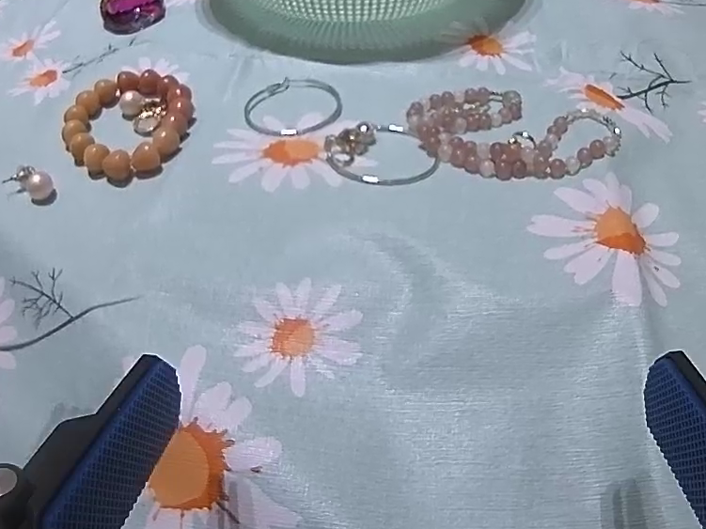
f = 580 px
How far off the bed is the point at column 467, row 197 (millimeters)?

0mm.

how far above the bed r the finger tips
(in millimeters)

32mm.

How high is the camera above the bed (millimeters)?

150mm.

